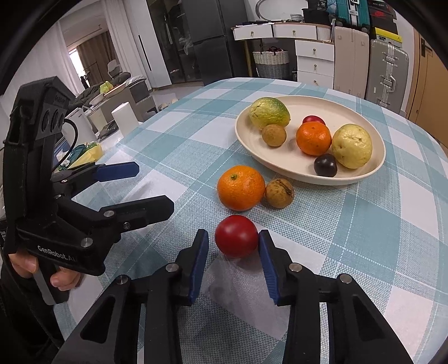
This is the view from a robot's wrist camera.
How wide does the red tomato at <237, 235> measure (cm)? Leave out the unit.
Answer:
3
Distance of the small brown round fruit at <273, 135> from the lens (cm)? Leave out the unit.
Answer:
19
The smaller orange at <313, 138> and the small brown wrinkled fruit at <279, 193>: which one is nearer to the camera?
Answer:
small brown wrinkled fruit
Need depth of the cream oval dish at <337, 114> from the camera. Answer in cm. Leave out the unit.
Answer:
23
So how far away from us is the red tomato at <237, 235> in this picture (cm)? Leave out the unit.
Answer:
11
